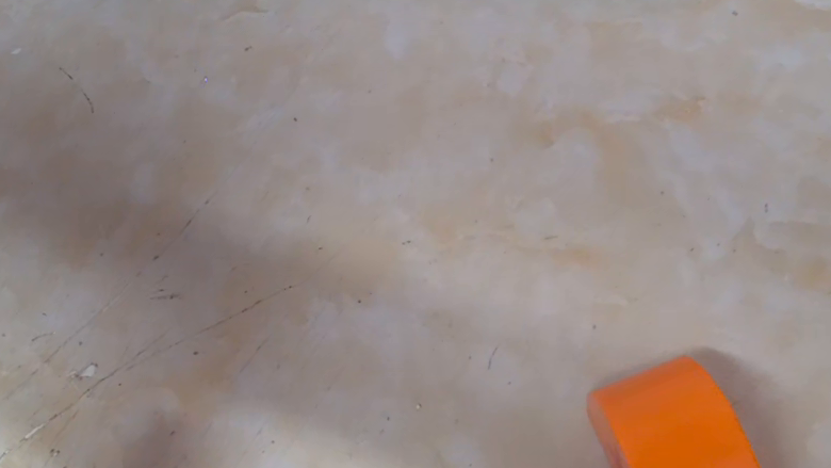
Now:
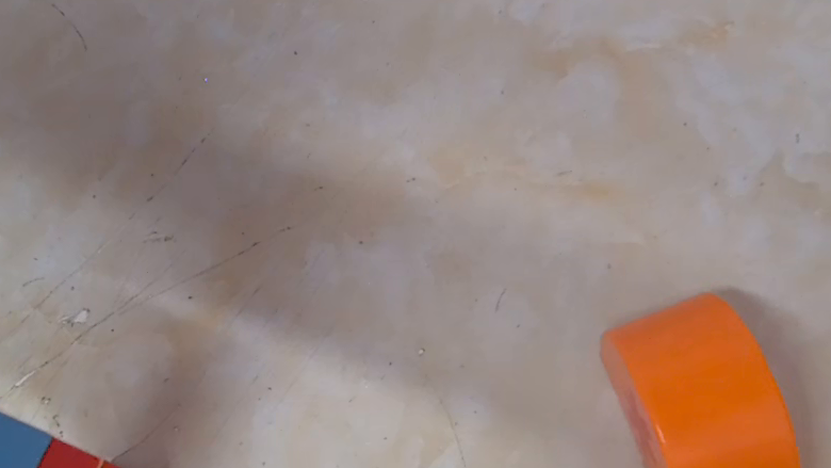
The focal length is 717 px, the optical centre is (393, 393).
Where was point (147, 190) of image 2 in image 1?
[153, 248]
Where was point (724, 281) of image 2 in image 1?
[701, 342]
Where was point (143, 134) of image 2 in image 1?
[149, 195]
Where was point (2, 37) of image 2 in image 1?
[11, 99]
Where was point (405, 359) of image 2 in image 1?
[402, 414]
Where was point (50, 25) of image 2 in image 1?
[58, 87]
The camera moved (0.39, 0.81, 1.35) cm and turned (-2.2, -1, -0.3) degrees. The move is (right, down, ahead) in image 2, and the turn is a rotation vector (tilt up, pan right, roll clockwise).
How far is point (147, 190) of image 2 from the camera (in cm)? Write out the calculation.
In image 1: (153, 248)
Lens distortion: small, but non-square pixels can throw off triangulation
Depth by eye ≈ 31.8 cm
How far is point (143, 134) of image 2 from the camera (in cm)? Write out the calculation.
In image 1: (149, 195)
Lens distortion: small, but non-square pixels can throw off triangulation
Depth by eye ≈ 33.1 cm
